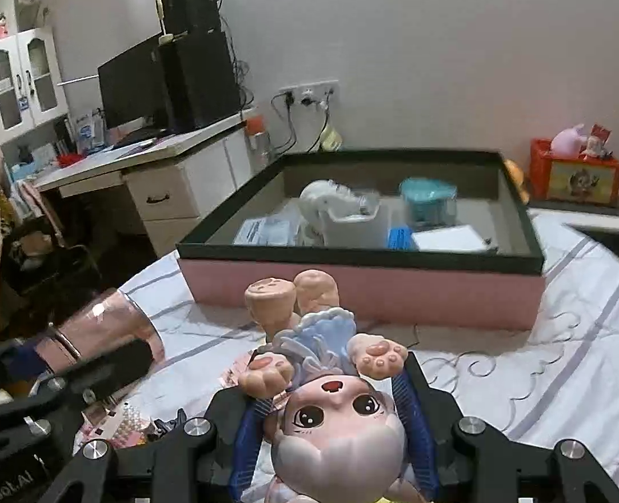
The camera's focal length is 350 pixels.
When the crate at [576, 175] and the bed at [596, 384] are compared by distance to the camera, the closer is the bed.
The Euclidean distance from the bed at [596, 384] to the pink box at [367, 290] measures 6.6 in.
The Euclidean distance from the crate at [576, 175] to the doll at [333, 430] measures 48.3 in.
Between the monitor at [133, 90] and the doll at [333, 430], the one that comes first in depth is the doll.
